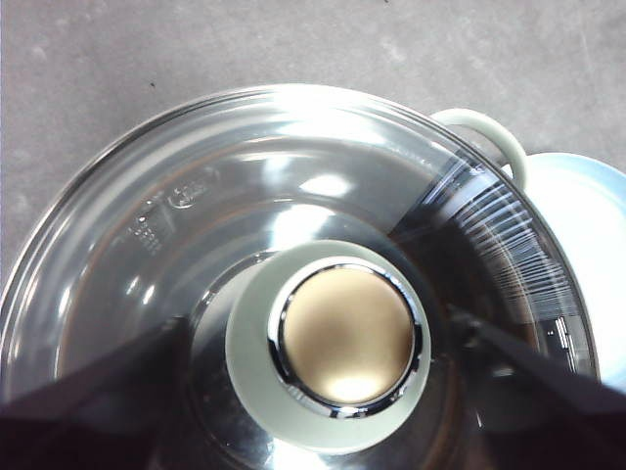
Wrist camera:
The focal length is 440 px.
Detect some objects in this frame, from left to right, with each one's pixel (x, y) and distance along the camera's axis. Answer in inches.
1. glass pot lid: [203, 202]; 8.7 in
2. light blue plate: [582, 199]; 14.9 in

